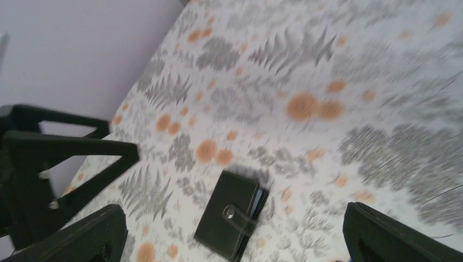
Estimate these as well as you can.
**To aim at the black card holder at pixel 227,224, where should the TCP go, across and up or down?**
Left by 1.3 cm and down by 16.6 cm

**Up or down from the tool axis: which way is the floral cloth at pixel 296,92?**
Down

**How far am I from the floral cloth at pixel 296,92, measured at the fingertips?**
29.9 cm

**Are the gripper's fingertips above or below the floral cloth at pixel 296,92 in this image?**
Below

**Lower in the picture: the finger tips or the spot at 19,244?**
The spot at 19,244

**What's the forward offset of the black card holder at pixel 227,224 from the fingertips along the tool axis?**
15.3 cm

